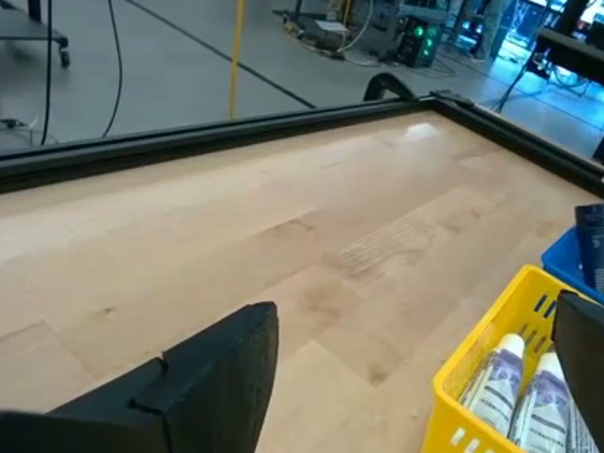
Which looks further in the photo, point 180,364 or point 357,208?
point 357,208

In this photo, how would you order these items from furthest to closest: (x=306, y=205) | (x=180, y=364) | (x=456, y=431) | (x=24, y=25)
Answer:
1. (x=24, y=25)
2. (x=306, y=205)
3. (x=456, y=431)
4. (x=180, y=364)

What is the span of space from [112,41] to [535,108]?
314.7 centimetres

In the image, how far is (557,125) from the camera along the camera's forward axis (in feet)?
11.219

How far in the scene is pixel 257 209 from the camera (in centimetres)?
38.5

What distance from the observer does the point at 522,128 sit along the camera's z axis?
2.403 feet

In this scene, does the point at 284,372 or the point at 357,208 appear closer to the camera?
the point at 284,372

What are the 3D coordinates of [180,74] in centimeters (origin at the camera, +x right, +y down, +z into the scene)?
(-71.1, -90.5, 295.8)

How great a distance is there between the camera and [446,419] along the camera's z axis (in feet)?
0.660

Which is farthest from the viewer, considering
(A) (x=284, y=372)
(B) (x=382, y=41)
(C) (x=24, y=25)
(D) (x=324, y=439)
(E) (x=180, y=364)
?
(B) (x=382, y=41)

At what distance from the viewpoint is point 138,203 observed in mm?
354

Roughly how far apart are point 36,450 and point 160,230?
30.1 cm

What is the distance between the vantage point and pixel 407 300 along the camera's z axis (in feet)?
1.084

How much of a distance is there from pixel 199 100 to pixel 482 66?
135.75 inches

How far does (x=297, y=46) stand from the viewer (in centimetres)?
423.3

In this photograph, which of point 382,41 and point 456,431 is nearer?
point 456,431

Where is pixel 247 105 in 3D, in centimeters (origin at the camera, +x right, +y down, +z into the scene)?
(-30.6, -70.6, 284.8)

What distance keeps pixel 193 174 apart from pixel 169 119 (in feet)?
6.984

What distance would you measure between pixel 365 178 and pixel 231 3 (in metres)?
5.014

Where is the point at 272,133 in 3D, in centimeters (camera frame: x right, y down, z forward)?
(-2.8, -9.6, 49.8)

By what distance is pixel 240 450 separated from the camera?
86 millimetres

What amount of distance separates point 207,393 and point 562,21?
52.18 inches

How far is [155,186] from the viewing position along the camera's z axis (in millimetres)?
376
